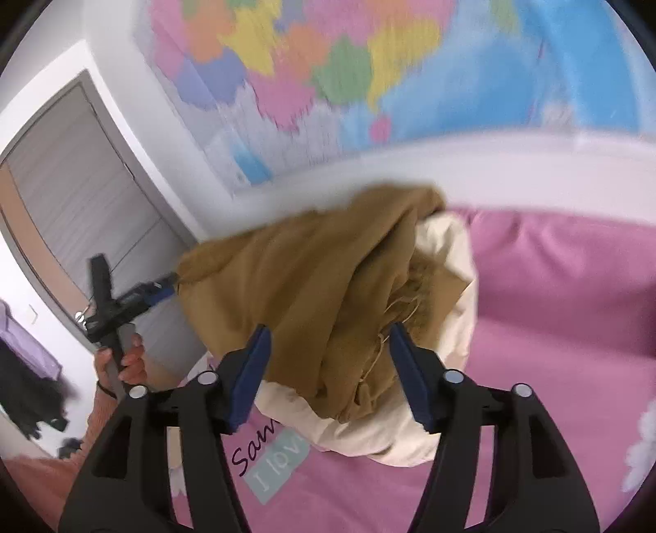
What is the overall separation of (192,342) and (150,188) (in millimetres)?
788

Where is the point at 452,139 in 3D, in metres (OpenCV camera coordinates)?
(0.126, -0.126, 0.205)

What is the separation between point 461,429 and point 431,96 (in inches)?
9.94

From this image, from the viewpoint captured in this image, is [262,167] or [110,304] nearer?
[110,304]

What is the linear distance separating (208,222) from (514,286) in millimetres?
1087

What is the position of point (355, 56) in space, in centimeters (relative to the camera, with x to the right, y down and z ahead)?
(3.2, -21.6, 19.2)

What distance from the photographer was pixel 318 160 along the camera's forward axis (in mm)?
356

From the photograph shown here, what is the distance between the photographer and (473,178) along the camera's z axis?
0.219m

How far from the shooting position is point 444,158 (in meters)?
0.227

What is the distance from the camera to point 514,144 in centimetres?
16.1

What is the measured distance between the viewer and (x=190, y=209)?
3.406 ft

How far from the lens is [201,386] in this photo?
69 mm

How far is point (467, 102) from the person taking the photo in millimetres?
164

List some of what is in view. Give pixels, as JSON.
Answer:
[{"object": "pink bedsheet", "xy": [554, 328]}, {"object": "cream cloth", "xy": [457, 329]}, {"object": "grey door", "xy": [82, 205]}]

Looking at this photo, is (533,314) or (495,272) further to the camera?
(495,272)

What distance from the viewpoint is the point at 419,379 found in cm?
7.6

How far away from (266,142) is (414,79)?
0.934ft

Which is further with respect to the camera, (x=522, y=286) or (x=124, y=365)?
(x=124, y=365)
